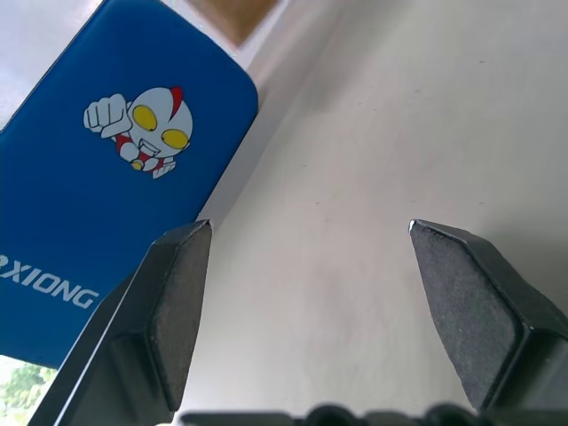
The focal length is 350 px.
Q1. How far back from point (343,246) is point (137,171) along the optical axis? Use a full sentence.
A1. The difference in camera distance, point (137,171) minus point (343,246), is 7.4 in.

Q2. How far back from point (458,365) is point (67,288) along the optical axis? Use a full sentence.
A2. The difference in camera distance, point (67,288) minus point (458,365), is 9.9 in.

Q3. Along the viewing direction, how far away is point (24,310)? Use a full sentence.
A3. The distance between the camera and point (24,310) comes out to 12.4 in.

Q4. Find the distance between point (365,256) and the camera. Use a full sentence.
A4. Point (365,256) sits 5.3 in from the camera.

Q5. How far do you reckon point (506,289) is from point (137,171)? Use a full sentence.
A5. Point (506,289) and point (137,171) sit about 13.0 in from each other.

Q6. please estimate depth for point (506,289)
Use a full sentence.
A6. From the lens, point (506,289) is about 2.6 in away.

Q7. Please determine how far apart point (365,256) and point (458,365) are. Use a full sentence.
A7. Point (458,365) lies at a distance from point (365,256) of about 2.4 in.

